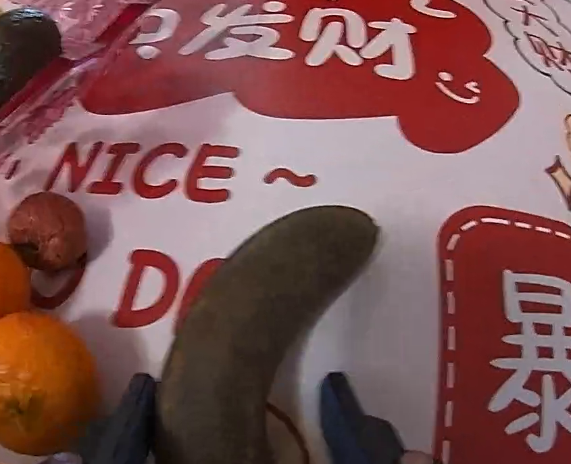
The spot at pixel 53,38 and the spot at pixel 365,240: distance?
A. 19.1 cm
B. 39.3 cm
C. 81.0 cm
A
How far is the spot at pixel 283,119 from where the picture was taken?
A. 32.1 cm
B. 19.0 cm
B
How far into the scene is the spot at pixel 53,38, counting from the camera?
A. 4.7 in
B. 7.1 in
B
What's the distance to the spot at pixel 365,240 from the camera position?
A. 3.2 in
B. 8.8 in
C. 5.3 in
C
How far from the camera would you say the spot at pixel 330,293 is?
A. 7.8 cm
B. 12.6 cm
B
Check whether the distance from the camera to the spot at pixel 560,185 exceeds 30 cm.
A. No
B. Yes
A
